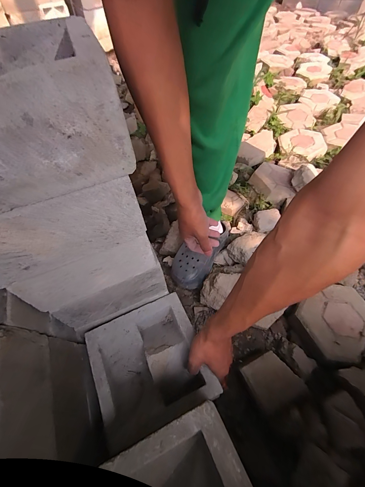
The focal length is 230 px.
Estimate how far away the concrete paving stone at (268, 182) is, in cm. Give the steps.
Edge pixels: (258, 167), (292, 198)
True size ≈ 18.4 cm
Size in pixels = √((292 - 258)² + (198 - 167)²) = 46 px
Distance from the camera = focal length × true size / size in pixels = 230 × 18.4 / 46 = 92.0 cm
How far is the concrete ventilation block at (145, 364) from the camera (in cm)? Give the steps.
Edge pixels: (104, 432), (217, 379)
True size ≈ 24.1 cm
Size in pixels = √((217 - 104)² + (432 - 379)²) = 125 px
Distance from the camera = focal length × true size / size in pixels = 230 × 24.1 / 125 = 44.3 cm
